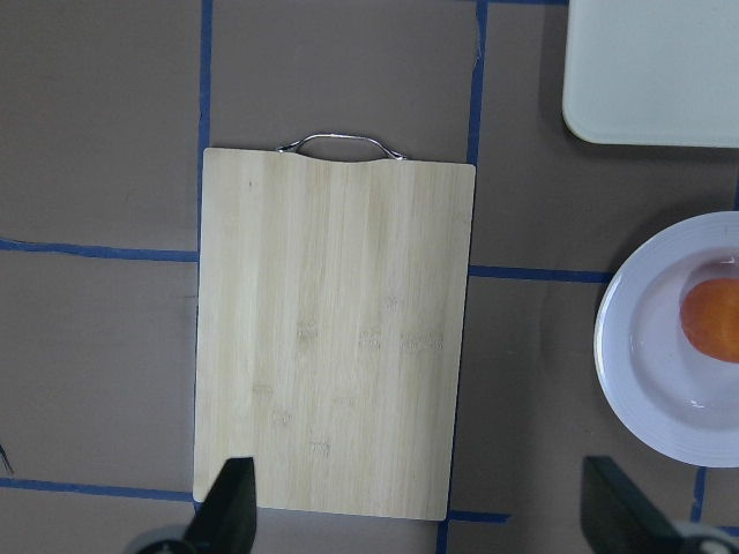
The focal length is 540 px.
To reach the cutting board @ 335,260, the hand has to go left.
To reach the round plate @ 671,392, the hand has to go right.
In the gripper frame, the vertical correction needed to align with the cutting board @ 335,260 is 1.5 inches up.
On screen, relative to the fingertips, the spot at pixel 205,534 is lower.
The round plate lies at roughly 19.1 inches from the camera.
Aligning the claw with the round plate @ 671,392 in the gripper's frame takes 10.1 inches right and 3.2 inches down.
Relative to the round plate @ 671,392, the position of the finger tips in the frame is lower.
